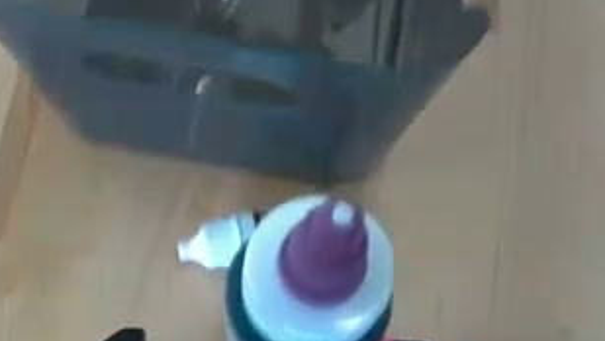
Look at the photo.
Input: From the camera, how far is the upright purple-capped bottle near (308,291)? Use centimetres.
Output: 12 centimetres
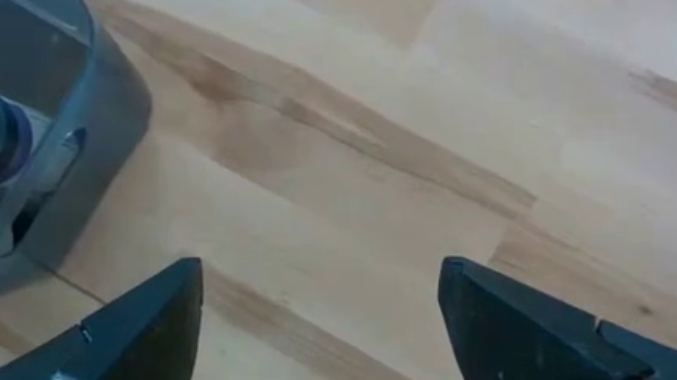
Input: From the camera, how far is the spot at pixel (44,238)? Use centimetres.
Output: 23 centimetres
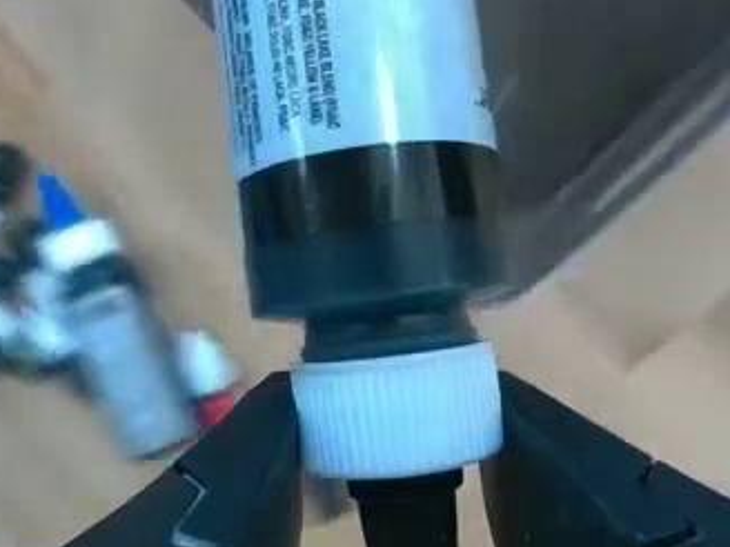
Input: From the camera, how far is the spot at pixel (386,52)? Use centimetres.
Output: 9 centimetres
